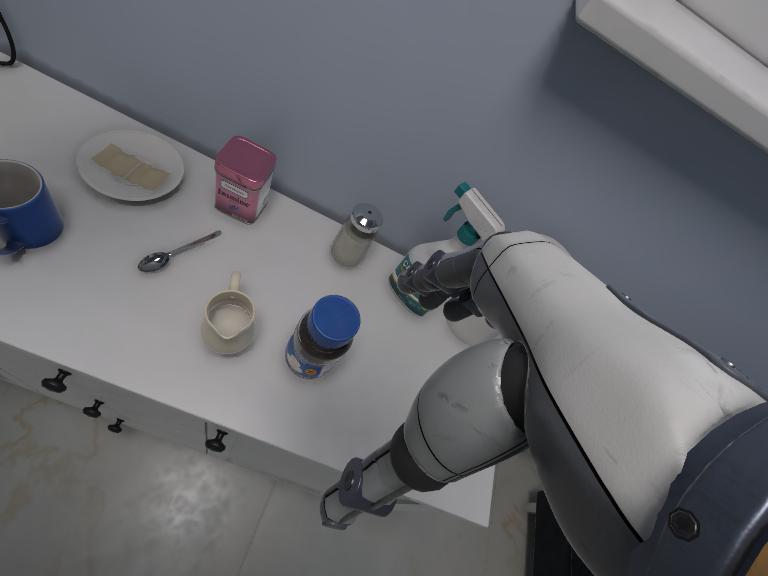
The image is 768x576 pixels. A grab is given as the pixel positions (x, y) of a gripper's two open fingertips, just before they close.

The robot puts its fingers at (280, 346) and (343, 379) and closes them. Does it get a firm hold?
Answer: No

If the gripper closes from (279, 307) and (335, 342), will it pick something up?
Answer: No

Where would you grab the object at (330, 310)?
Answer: [[301, 310], [354, 347]]

